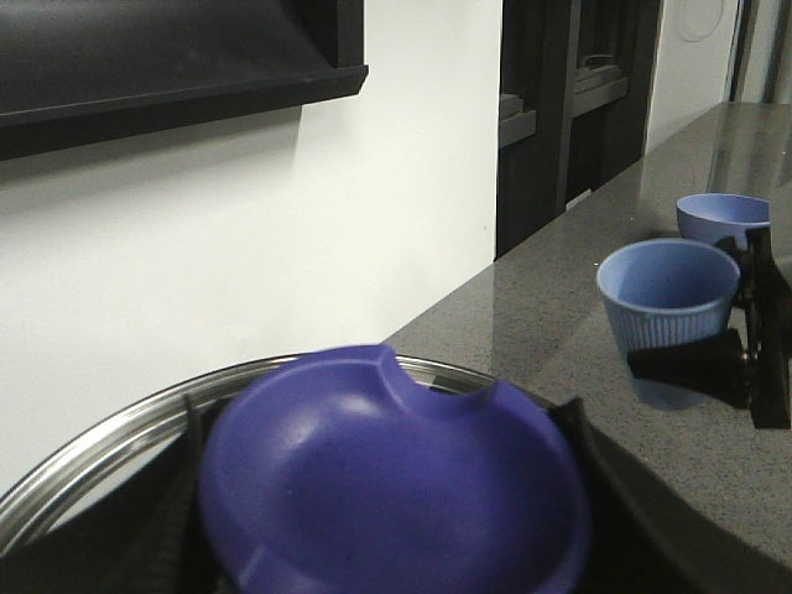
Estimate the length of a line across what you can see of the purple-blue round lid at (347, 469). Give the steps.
True size ≈ 5.4 cm
Edge pixels: (202, 469), (577, 469)
Size in the image = 577 - 202 = 375 px
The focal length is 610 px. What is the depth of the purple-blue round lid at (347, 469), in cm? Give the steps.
Distance = focal length * true size / size in the image = 610 * 5.4 / 375 = 8.8 cm
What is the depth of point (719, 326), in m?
0.394
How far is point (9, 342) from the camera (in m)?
0.385
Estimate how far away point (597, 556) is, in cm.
8.4
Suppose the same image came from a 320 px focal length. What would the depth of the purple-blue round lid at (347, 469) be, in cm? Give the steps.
Distance = focal length * true size / size in the image = 320 * 5.4 / 375 = 4.6 cm
